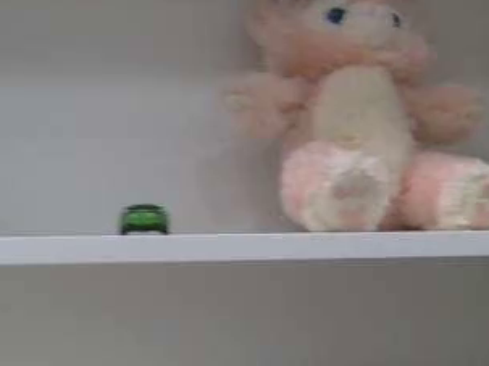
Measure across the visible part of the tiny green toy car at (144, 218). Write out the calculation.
Actual size: about 3.5 cm
Opposite edges: (121, 219), (166, 218)
Size in the image = sqrt((166 - 121)^2 + (219 - 218)^2) = 45 px
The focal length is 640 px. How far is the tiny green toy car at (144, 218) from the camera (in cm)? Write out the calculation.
Distance = focal length * actual size / size in the image = 640 * 3.5 / 45 = 49.8 cm
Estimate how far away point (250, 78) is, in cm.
57.0
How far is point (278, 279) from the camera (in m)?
0.68
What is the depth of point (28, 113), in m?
0.65
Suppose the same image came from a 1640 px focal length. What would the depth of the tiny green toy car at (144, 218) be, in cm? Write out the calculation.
Distance = focal length * actual size / size in the image = 1640 * 3.5 / 45 = 127.6 cm
